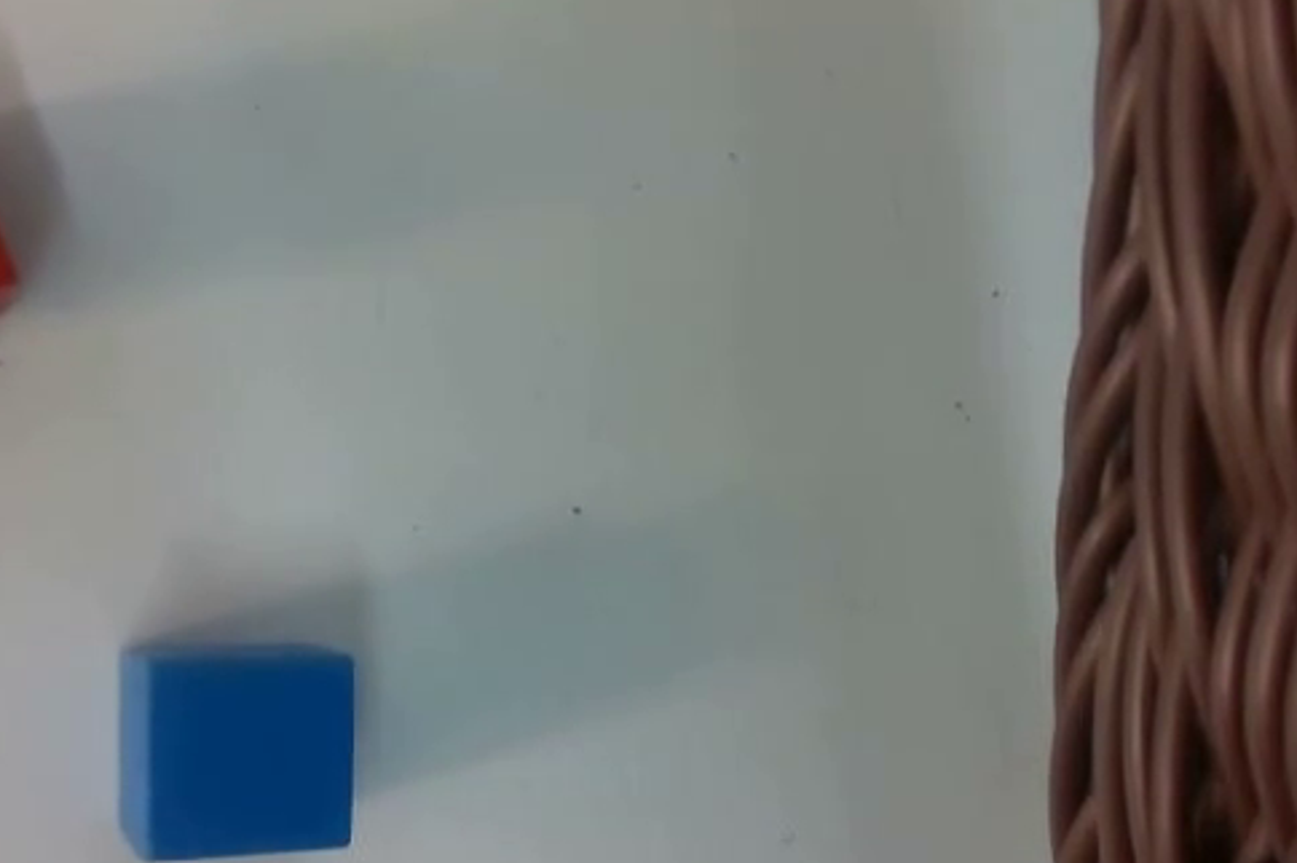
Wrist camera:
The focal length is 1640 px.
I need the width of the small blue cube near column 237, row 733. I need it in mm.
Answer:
33
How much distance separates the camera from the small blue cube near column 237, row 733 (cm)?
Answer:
23.2
